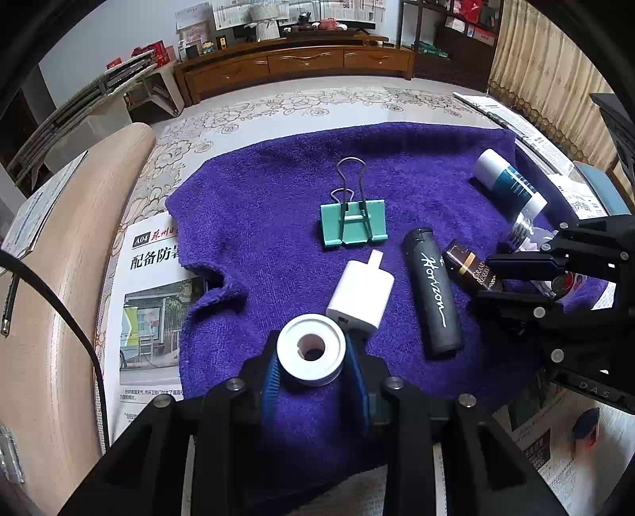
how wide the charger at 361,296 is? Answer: 2.5 cm
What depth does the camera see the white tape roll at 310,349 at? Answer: 10.9 cm
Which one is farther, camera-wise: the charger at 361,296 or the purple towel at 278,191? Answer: the purple towel
